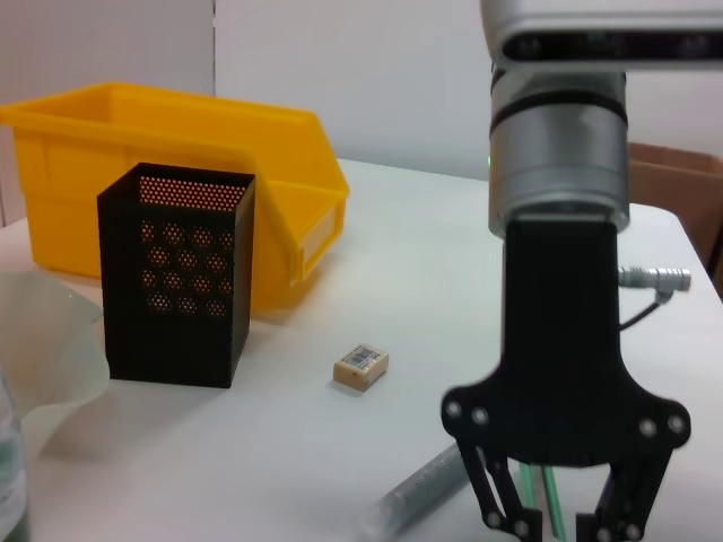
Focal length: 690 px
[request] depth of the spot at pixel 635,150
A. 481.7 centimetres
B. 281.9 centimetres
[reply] B. 281.9 centimetres
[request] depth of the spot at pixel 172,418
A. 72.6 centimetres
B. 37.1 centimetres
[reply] B. 37.1 centimetres
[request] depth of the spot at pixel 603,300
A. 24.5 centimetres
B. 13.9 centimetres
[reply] A. 24.5 centimetres
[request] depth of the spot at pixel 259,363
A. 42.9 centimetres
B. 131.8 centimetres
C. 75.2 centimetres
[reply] A. 42.9 centimetres
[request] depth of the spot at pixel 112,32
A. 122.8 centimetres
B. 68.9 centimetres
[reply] B. 68.9 centimetres
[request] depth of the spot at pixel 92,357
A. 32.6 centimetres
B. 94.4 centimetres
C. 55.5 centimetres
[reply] A. 32.6 centimetres
